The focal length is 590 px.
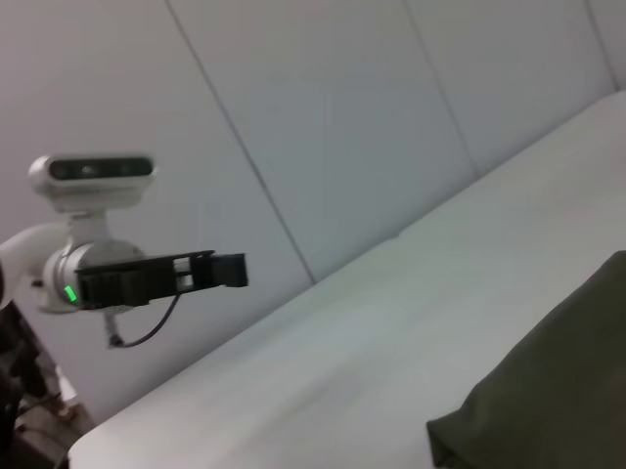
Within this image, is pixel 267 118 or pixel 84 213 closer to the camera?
pixel 84 213

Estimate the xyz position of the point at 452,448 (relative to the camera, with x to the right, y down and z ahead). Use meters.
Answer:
(0.100, 0.159, 0.447)

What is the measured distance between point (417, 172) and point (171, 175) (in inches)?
17.25

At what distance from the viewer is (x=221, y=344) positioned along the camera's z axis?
948 mm

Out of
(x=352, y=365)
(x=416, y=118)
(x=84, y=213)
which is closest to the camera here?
(x=84, y=213)

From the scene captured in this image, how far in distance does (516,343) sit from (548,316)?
0.147 ft

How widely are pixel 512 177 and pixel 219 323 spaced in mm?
548

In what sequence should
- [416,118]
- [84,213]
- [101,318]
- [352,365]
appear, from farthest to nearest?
[416,118], [101,318], [352,365], [84,213]

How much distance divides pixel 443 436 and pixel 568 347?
12.9 centimetres

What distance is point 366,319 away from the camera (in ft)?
2.476

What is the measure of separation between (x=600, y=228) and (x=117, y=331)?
66.8 centimetres

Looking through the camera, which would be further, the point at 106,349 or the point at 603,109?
the point at 603,109

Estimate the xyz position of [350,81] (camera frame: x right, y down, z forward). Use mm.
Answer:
(55, -265, 1013)

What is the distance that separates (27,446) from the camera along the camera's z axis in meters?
1.718

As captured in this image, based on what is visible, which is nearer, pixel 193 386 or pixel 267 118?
pixel 193 386

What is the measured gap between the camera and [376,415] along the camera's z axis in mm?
536

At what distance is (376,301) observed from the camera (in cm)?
79.4

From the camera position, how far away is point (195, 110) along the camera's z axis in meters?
0.915

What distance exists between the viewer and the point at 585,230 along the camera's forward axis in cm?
68.3

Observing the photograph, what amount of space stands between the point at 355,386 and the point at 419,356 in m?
0.072

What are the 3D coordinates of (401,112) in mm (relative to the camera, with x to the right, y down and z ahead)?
(148, -221, 1055)

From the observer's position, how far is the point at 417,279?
79.5 centimetres

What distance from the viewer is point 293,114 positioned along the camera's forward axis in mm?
980
